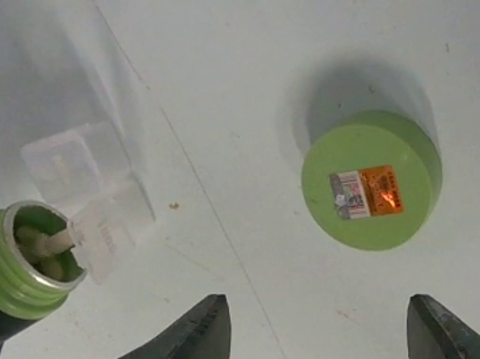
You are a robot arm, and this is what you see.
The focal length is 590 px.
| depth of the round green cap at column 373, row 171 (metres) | 0.203 |
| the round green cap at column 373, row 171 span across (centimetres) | 5.0 |
